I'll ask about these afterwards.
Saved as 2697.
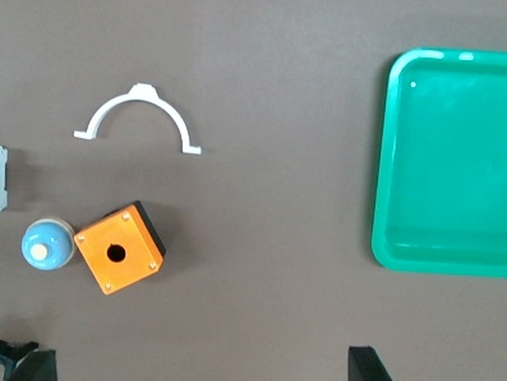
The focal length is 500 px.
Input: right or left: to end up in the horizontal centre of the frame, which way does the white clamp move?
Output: Right.
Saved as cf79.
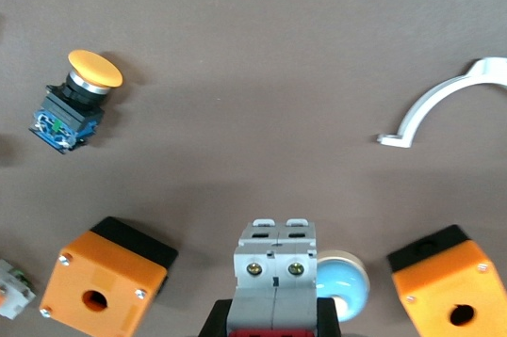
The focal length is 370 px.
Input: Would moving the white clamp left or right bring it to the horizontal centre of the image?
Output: Left.
